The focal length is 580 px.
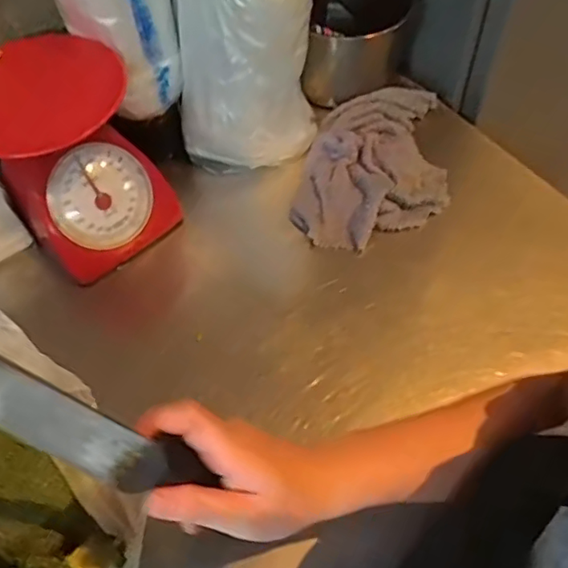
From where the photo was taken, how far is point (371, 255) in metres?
0.607

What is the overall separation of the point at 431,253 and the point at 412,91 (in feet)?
0.743

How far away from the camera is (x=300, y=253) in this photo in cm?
83.2

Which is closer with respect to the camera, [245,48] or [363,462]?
[363,462]

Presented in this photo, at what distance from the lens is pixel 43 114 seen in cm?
52.4

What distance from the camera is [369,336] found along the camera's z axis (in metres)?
0.574

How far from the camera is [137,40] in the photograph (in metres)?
0.558

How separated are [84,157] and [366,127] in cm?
32.2

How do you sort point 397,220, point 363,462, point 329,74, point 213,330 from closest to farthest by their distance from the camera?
1. point 363,462
2. point 397,220
3. point 329,74
4. point 213,330

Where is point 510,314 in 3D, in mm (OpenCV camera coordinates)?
(218, 29, 565)

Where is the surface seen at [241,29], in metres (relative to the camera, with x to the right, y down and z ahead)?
(-0.038, -0.230, 0.528)

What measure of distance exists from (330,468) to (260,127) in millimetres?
404

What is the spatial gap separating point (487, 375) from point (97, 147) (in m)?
0.436

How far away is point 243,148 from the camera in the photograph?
65.3 cm

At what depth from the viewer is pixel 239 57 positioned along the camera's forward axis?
55.8 centimetres

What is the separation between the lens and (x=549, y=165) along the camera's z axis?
3.811ft

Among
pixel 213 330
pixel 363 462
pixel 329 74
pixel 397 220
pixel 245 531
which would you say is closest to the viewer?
pixel 245 531

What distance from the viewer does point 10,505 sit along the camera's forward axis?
1.322ft

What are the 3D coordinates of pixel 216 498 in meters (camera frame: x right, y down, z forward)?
(-0.035, 0.112, 0.300)

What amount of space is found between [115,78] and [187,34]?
8.2cm

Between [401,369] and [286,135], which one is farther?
[286,135]

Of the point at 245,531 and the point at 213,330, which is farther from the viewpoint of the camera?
the point at 213,330

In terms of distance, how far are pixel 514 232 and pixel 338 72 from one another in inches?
10.73
